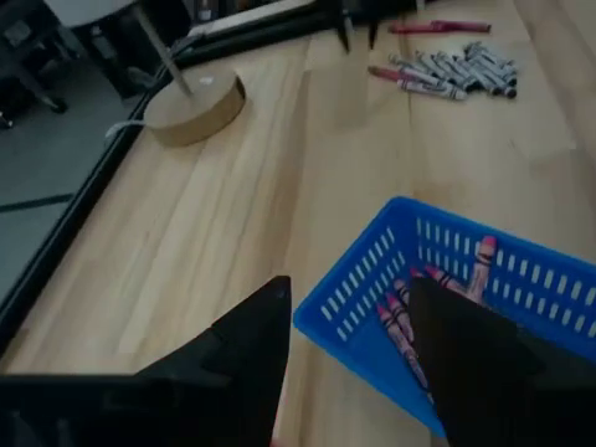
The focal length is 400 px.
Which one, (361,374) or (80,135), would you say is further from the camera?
(80,135)

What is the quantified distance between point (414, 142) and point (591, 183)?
0.503 ft

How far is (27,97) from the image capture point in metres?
3.512

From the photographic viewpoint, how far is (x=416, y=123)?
403 millimetres

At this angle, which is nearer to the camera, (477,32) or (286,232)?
(286,232)

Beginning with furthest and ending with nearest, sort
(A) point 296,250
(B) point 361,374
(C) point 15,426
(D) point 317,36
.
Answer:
(D) point 317,36 → (A) point 296,250 → (B) point 361,374 → (C) point 15,426

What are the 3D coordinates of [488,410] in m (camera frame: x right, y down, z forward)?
(0.033, 0.032, 0.066)

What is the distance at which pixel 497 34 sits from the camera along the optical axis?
1.507 ft

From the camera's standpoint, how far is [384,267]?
0.275 meters

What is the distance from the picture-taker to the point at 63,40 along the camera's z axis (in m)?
3.657

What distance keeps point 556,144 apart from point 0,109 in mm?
4194

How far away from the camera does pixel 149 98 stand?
2.055ft

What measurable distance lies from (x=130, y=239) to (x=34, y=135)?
3.344 metres

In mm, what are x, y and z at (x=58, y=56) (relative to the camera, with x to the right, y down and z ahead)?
(-2140, -1499, 3716)

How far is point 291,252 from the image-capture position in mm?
349

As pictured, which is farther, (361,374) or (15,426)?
(361,374)

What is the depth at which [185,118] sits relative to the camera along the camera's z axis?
51.2cm

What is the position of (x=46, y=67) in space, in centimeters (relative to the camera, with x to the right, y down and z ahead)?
(-220.1, -136.7, 363.6)

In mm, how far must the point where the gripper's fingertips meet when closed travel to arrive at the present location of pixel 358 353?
170

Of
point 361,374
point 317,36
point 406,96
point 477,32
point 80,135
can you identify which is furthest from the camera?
point 80,135

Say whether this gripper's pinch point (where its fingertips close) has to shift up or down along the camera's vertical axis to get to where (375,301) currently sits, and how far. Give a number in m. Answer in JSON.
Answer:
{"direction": "down", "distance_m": 0.034}

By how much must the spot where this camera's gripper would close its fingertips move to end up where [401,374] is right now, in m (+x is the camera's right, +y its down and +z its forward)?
(0.048, 0.073, 0.136)

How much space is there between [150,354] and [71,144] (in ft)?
9.632

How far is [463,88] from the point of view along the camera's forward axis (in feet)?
1.333

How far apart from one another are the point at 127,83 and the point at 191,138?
2805mm

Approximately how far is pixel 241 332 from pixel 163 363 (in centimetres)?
1.5

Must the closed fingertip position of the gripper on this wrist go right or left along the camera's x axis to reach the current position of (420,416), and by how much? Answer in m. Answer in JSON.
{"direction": "right", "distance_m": 0.039}
